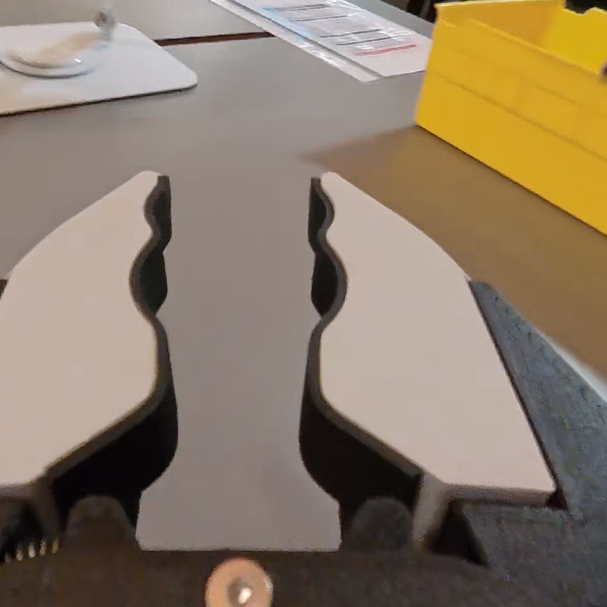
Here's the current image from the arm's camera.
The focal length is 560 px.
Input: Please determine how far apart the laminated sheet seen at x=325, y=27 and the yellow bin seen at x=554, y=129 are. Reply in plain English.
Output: Estimated: 0.381 metres.
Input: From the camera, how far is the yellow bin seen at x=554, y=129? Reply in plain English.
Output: 0.403 metres or so.
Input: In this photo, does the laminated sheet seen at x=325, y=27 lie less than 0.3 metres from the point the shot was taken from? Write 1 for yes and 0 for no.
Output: 0
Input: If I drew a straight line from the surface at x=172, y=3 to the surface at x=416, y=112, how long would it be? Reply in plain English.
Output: approx 0.344 metres
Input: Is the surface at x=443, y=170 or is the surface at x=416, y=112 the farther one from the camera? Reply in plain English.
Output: Probably the surface at x=416, y=112.
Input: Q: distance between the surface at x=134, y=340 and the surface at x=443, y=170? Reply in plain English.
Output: Close to 0.406 metres.
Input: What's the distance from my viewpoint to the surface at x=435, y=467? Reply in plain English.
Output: That's 0.070 metres.
